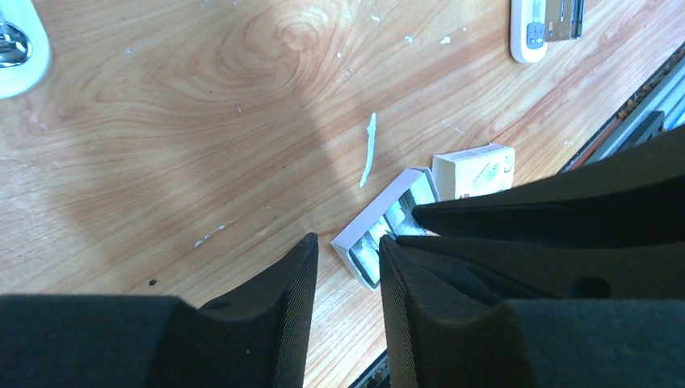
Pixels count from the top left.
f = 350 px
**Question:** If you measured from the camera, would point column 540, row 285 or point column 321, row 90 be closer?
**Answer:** The nearer one is point column 540, row 285.

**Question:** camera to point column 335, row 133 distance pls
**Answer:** Point column 335, row 133 sits about 0.149 m away.

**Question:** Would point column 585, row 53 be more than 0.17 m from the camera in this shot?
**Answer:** Yes.

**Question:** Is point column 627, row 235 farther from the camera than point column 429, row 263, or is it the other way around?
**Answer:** Point column 429, row 263, by depth.

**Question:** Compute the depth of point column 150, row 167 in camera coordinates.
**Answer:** Somewhere near 0.111 m.

